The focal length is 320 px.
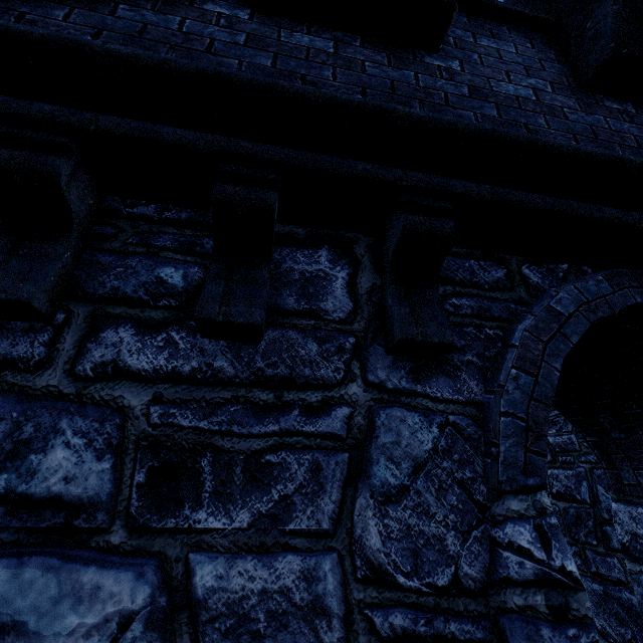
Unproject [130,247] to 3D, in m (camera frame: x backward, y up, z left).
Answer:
(-1.79, 0.41, 1.07)

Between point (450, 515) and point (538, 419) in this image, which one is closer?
point (450, 515)

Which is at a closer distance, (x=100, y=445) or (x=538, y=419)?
(x=100, y=445)

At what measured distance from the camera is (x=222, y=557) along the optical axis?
130cm

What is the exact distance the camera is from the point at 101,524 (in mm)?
1275

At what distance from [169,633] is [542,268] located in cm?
286

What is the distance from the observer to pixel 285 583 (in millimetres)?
1306

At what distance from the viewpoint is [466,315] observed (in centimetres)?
202

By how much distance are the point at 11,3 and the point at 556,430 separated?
888cm

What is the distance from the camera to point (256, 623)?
124 cm

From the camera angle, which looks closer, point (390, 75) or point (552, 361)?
point (552, 361)

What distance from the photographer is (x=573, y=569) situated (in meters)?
1.36

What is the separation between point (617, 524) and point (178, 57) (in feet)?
20.1

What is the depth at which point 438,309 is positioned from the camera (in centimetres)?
183

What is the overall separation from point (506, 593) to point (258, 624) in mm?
1026

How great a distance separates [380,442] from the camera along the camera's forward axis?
63.1 inches

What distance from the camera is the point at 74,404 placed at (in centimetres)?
143

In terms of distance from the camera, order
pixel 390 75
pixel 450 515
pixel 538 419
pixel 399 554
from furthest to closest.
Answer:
pixel 390 75
pixel 538 419
pixel 450 515
pixel 399 554

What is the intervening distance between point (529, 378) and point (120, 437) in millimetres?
2106

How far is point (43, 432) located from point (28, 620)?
2.11 feet

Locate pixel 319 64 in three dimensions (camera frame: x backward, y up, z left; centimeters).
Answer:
(-200, 160, 1)

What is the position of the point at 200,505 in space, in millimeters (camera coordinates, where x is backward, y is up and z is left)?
(-1360, -780, 512)

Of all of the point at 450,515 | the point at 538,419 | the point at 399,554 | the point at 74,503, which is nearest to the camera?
the point at 74,503
